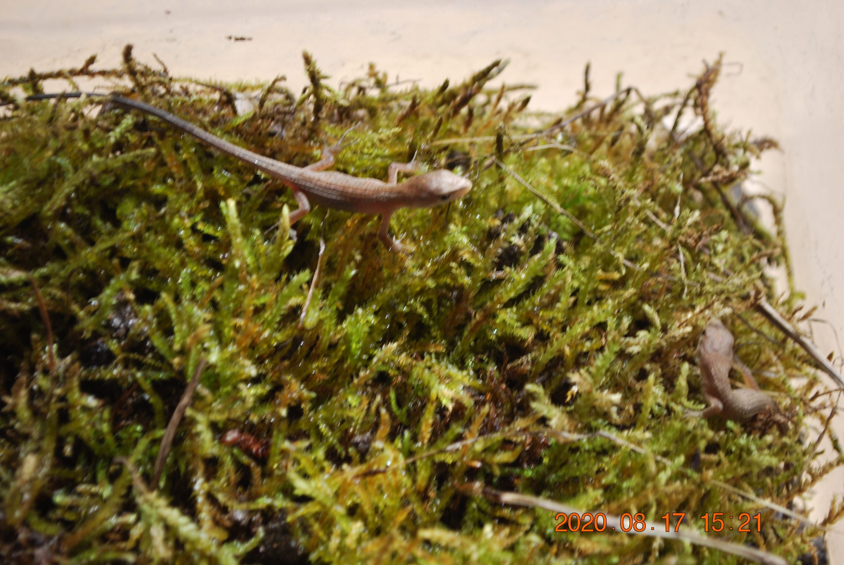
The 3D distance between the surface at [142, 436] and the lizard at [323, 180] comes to 4.0 centimetres.
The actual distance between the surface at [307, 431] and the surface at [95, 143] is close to 5.1 centimetres.
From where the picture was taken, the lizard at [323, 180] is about 7.7 centimetres away.
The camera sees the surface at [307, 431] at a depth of 6.8 centimetres.
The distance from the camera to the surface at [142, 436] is 6.5 centimetres.
